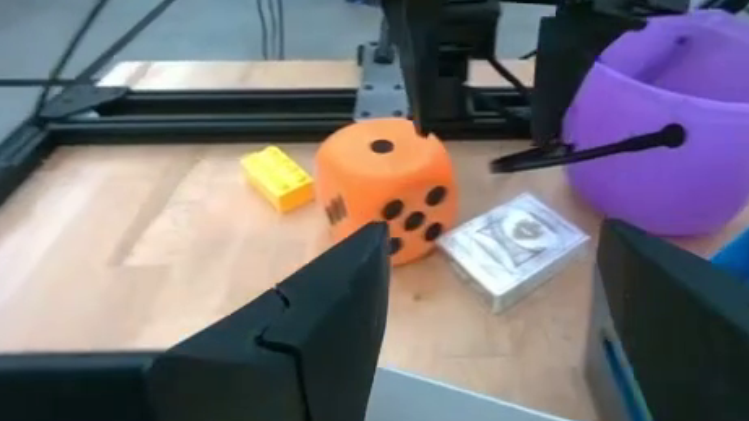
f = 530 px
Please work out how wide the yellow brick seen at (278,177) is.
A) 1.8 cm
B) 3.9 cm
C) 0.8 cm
B
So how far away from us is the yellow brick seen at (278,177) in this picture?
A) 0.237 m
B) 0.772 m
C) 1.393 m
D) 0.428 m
D
